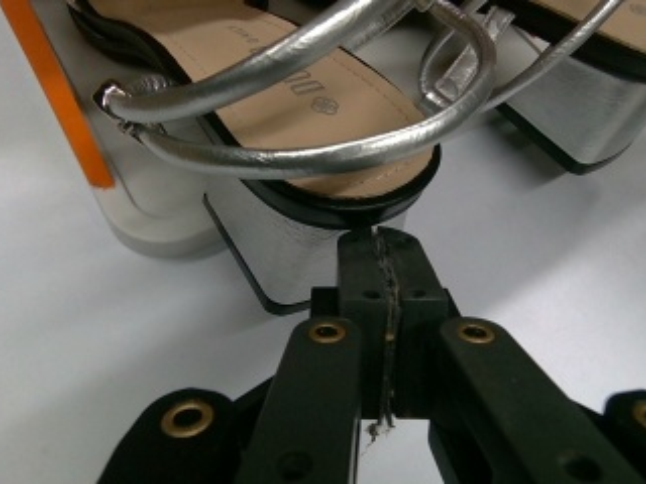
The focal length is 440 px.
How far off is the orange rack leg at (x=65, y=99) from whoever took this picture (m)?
0.135m.
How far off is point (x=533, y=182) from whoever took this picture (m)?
0.206m.
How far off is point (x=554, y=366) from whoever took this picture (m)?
0.164m.
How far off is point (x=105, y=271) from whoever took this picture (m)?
0.151m.
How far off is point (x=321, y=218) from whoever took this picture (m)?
0.089m.
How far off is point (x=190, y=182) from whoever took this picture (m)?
0.163m.
